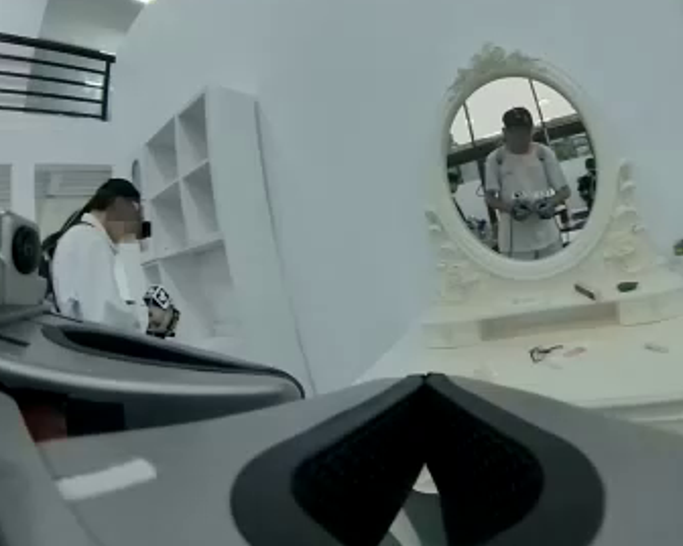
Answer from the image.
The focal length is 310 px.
Q: Of the surface at (194, 299) and the surface at (307, 21), which is a longer way from the camera?
A: surface at (194, 299)
Q: Of the surface at (490, 153) and the surface at (655, 297), which is a longer way from the camera?
A: surface at (490, 153)
Q: Give me the range from the camera to the surface at (470, 104). In inches, please. Number only.
A: 30.6
Q: Need depth of the surface at (366, 47) from the camera. In inches, please. Number only.
A: 37.3
